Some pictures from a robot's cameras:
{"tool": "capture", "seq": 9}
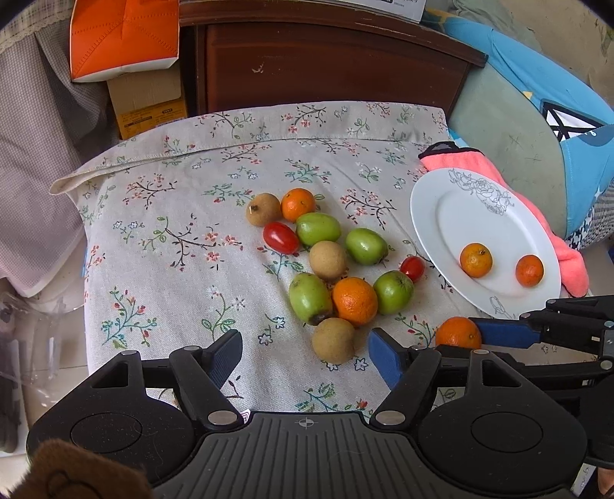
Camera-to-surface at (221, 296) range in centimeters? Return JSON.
{"result_cm": 19.9}
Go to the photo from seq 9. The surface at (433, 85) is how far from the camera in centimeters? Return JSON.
{"result_cm": 38.9}
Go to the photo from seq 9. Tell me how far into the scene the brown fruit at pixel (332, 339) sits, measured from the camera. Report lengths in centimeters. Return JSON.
{"result_cm": 16.7}
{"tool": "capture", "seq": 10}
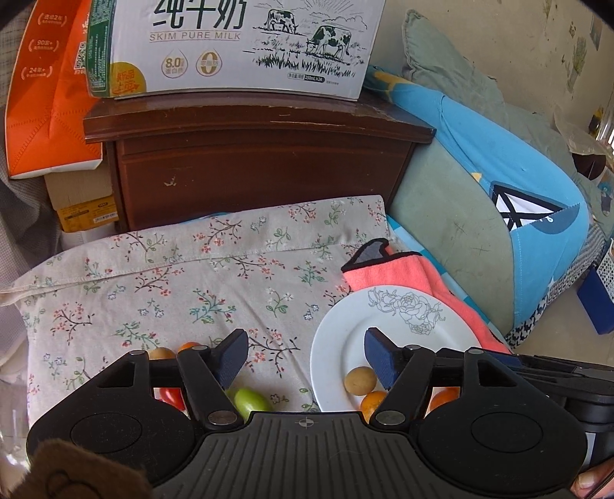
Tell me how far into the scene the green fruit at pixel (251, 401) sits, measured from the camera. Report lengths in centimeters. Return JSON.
{"result_cm": 20.5}
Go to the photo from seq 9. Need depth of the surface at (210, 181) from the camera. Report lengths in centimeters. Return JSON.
{"result_cm": 27.0}
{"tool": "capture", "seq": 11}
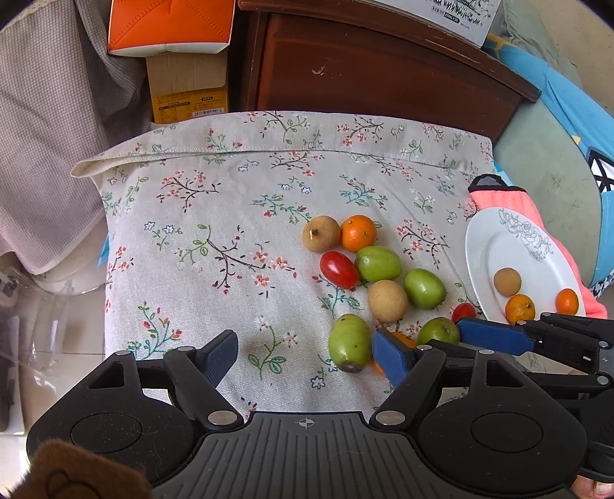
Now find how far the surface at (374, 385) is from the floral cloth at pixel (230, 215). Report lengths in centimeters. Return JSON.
{"result_cm": 16.8}
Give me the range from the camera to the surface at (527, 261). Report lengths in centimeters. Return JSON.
{"result_cm": 26.2}
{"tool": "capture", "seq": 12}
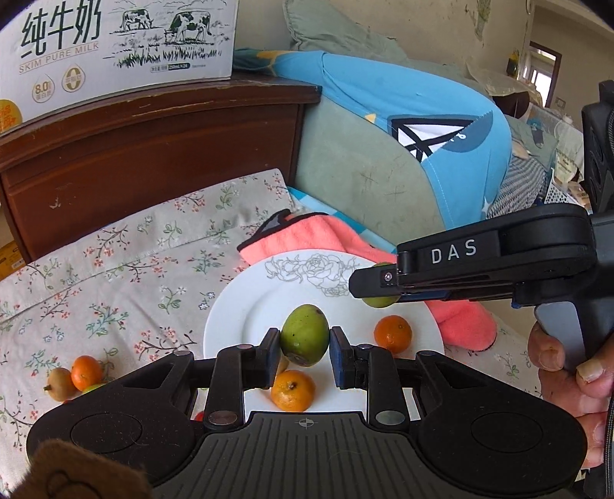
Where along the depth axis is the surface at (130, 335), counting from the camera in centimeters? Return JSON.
{"result_cm": 21.8}
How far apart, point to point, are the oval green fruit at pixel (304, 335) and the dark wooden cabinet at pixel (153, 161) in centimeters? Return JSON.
{"result_cm": 29.7}
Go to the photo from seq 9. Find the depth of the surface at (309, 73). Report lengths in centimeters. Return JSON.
{"result_cm": 31.9}
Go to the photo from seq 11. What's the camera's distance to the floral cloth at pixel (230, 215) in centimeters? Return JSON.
{"result_cm": 22.6}
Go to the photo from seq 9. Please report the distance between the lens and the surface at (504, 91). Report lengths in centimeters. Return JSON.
{"result_cm": 34.0}
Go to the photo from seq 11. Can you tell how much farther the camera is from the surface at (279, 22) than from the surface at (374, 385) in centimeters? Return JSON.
{"result_cm": 4.5}
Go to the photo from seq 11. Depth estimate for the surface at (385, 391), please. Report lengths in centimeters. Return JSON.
{"result_cm": 17.0}
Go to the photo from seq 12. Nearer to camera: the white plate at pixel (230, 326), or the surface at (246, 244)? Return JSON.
{"result": "white plate at pixel (230, 326)"}
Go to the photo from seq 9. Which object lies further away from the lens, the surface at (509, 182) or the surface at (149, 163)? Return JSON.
{"result": "surface at (509, 182)"}
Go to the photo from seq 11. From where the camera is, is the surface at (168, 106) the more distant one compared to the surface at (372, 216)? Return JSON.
{"result": true}
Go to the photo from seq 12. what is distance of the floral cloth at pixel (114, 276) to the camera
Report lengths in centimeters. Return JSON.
{"result_cm": 27.0}
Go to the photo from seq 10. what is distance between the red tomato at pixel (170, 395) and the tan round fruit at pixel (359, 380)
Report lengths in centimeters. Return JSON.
{"result_cm": 16.1}
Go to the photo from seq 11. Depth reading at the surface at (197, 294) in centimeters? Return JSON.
{"result_cm": 18.4}
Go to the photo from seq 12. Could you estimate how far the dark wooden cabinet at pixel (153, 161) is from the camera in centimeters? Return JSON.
{"result_cm": 30.1}
